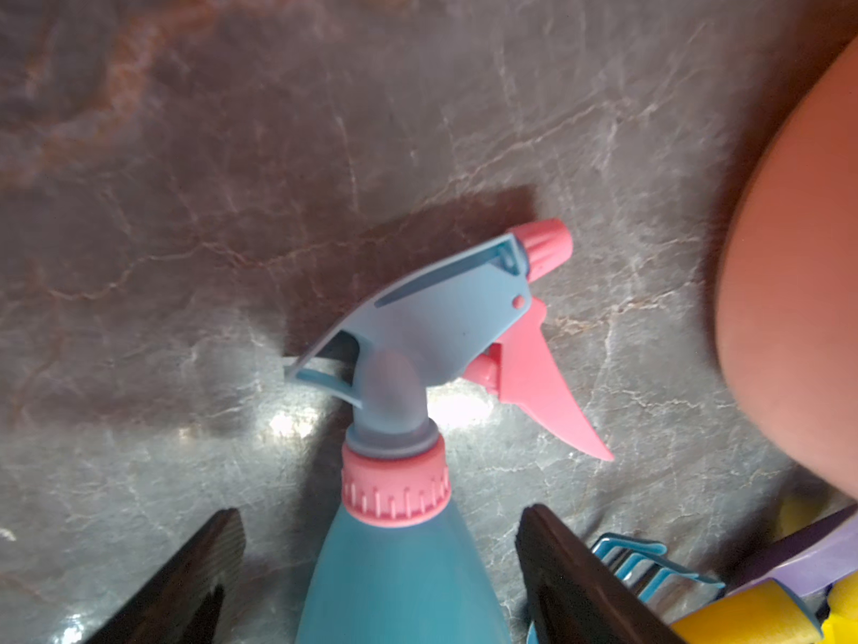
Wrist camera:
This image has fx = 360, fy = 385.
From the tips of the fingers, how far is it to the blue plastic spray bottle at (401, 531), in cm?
0.5 cm.

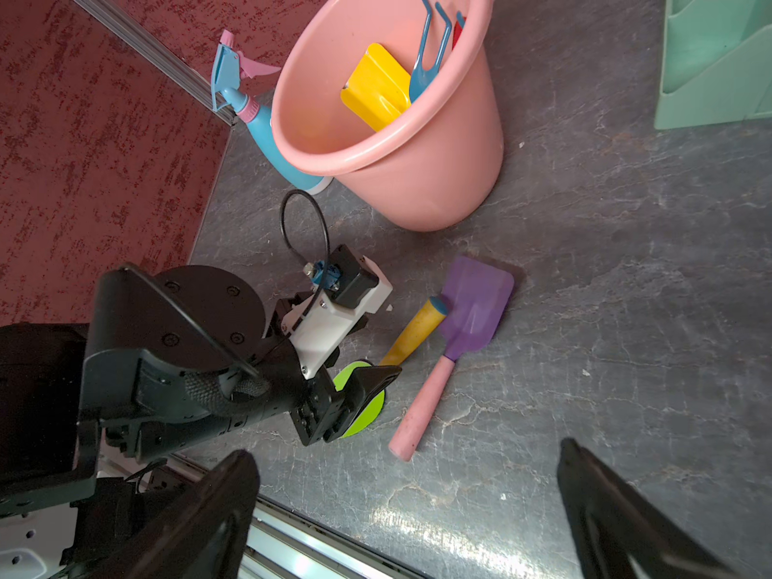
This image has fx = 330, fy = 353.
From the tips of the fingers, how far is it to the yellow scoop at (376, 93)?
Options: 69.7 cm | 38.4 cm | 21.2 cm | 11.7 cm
38.4 cm

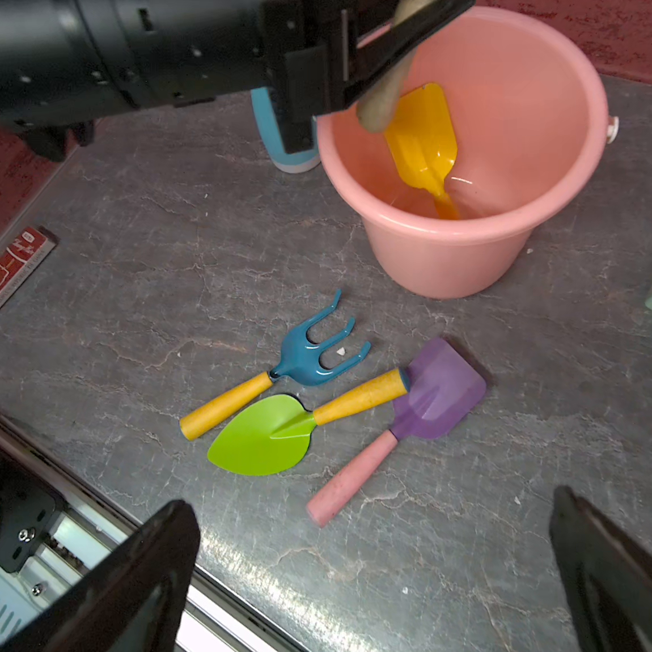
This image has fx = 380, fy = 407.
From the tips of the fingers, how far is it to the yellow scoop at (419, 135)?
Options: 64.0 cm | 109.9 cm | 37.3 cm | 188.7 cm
37.3 cm

